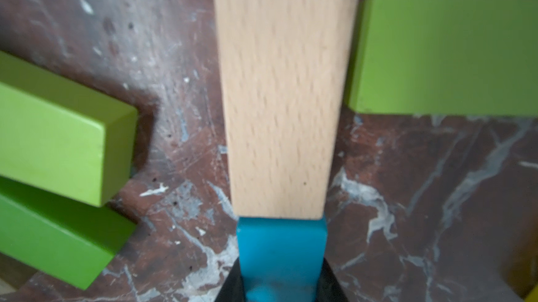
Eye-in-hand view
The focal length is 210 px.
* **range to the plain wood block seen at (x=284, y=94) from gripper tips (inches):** 3.0
